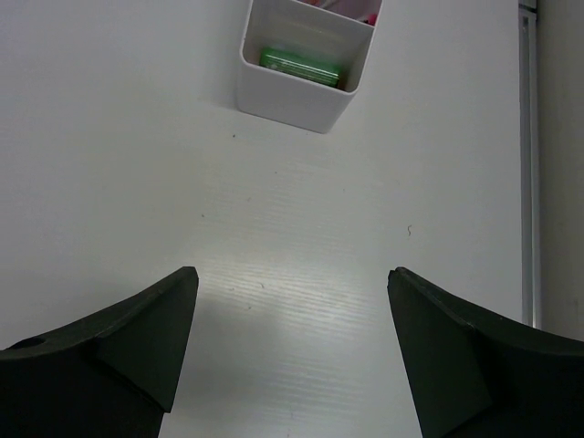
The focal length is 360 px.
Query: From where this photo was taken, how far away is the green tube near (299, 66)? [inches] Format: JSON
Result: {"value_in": 12.0}
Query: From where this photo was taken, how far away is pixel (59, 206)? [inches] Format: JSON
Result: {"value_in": 10.9}
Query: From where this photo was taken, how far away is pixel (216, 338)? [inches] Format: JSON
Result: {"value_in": 11.1}
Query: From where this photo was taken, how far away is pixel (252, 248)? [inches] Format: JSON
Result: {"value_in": 11.9}
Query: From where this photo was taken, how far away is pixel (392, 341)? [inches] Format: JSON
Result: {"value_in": 12.3}
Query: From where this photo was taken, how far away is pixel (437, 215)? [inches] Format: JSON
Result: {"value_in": 13.7}
